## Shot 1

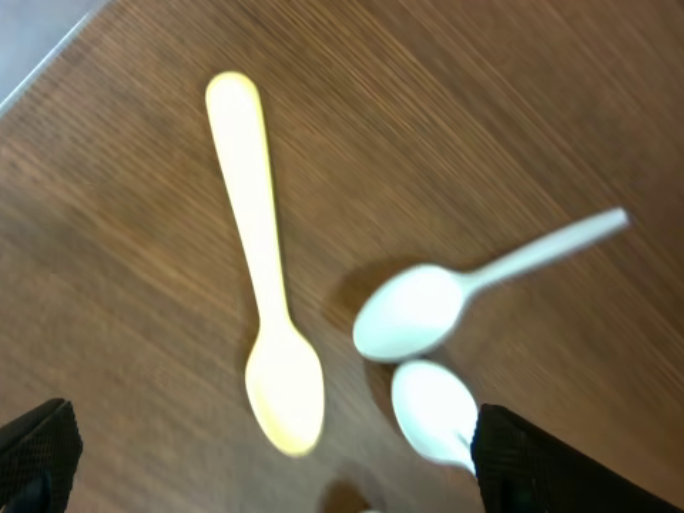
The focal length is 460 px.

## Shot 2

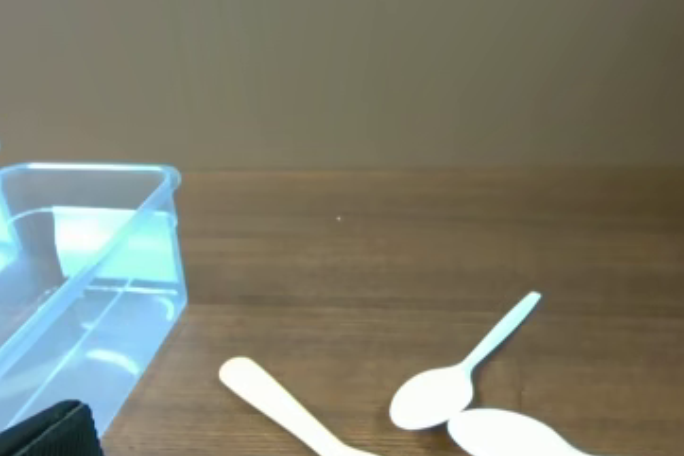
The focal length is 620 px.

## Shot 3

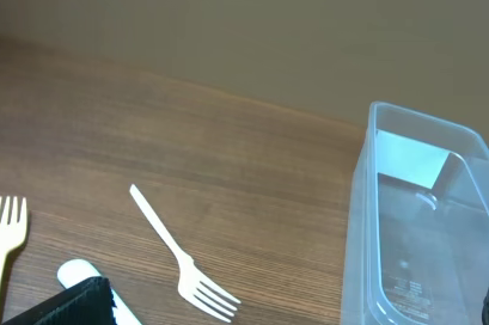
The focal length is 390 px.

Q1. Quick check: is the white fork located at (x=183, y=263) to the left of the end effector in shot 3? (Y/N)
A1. Y

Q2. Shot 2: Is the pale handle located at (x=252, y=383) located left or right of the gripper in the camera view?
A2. left

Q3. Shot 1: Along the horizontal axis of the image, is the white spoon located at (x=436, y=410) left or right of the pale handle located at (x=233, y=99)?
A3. right

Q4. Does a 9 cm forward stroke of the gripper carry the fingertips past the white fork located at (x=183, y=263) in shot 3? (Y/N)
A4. N

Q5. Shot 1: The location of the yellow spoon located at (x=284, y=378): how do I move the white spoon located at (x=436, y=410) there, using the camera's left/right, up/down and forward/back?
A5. 7.0 cm to the left, 1.9 cm up and 1.4 cm back

